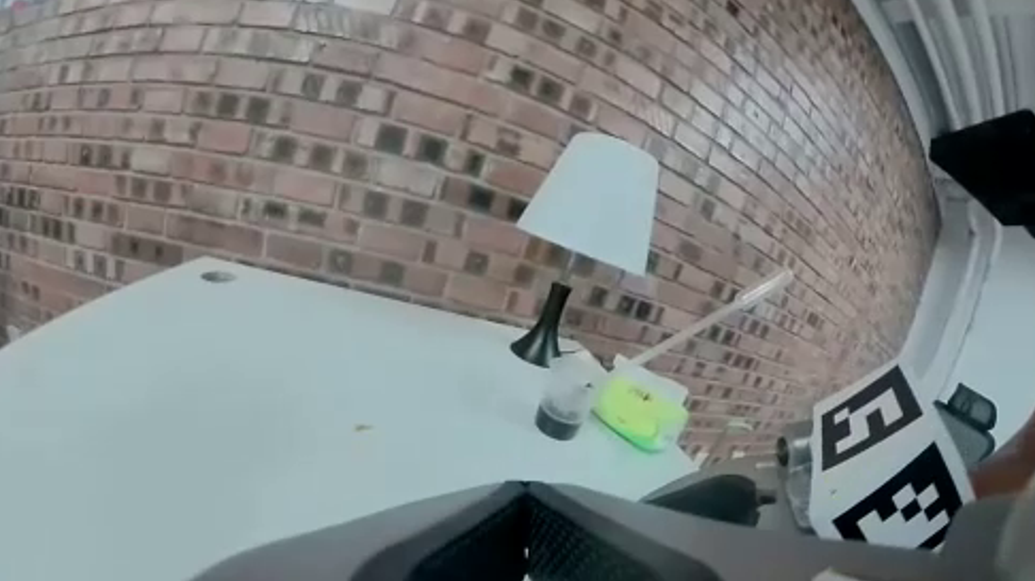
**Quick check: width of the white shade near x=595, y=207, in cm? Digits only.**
16.0

